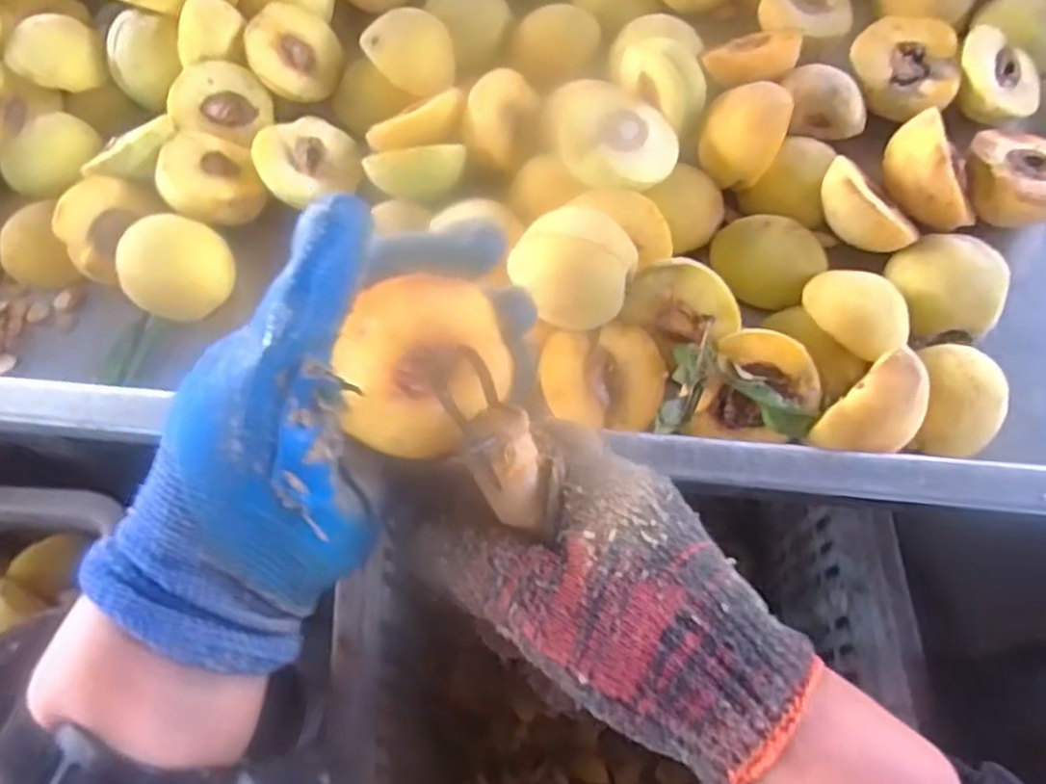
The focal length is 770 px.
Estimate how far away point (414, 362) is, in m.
0.262
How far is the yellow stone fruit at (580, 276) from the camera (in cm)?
37.9
